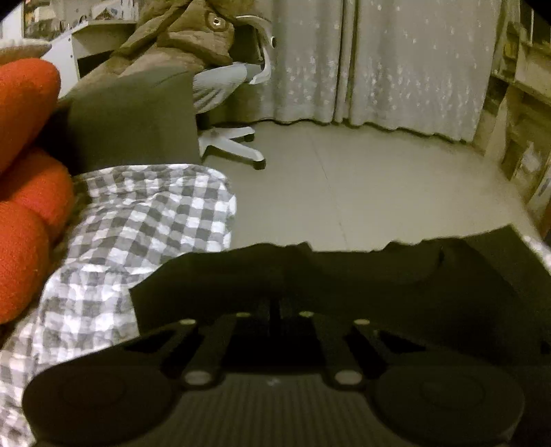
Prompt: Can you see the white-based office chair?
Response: Yes.

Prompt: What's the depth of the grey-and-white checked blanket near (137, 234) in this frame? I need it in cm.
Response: About 23.3 cm.

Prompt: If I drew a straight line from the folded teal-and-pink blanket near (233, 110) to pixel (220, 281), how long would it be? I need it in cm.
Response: Can't see any folded teal-and-pink blanket.

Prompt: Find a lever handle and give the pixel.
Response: Not visible.

